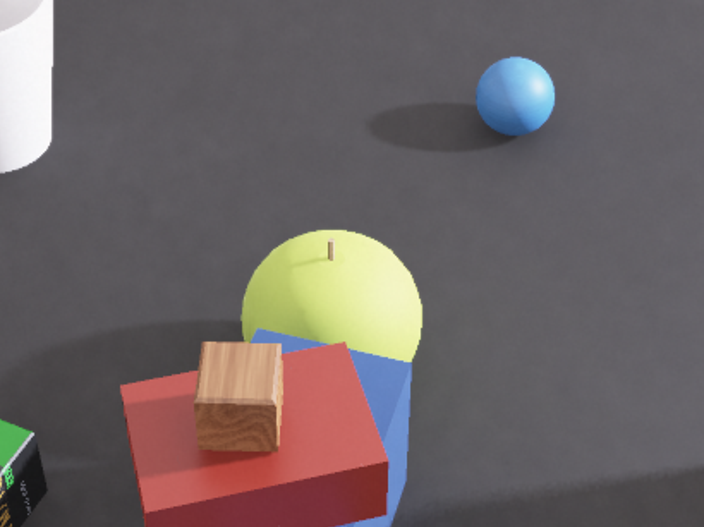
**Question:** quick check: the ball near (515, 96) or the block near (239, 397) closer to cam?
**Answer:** Closer: the block

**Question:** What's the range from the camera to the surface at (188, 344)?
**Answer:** It's roughly 633 mm from the lens.

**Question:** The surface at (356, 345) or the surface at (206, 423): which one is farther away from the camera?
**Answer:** The surface at (356, 345) is the more distant one.

